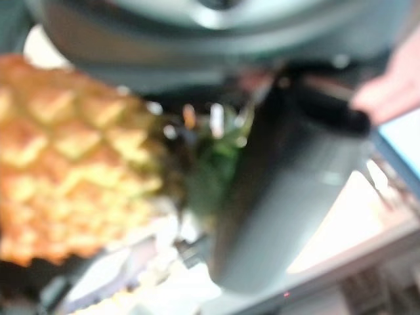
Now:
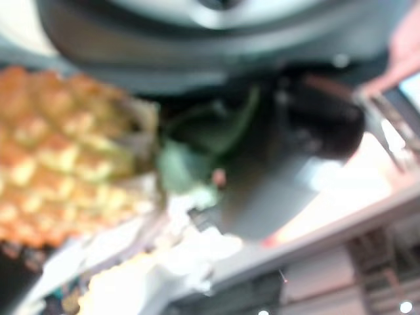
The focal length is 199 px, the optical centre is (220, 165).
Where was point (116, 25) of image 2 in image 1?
on the gripper
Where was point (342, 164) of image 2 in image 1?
on the gripper
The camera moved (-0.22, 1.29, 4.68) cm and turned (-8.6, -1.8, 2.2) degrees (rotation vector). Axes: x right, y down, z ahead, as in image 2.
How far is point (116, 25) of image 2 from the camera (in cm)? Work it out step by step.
Match in image 1: it moves with the camera, so can't triangulate
Estimated depth ≈ 3.9 cm
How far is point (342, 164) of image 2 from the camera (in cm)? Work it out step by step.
Match in image 1: it moves with the camera, so can't triangulate
Estimated depth ≈ 4.5 cm
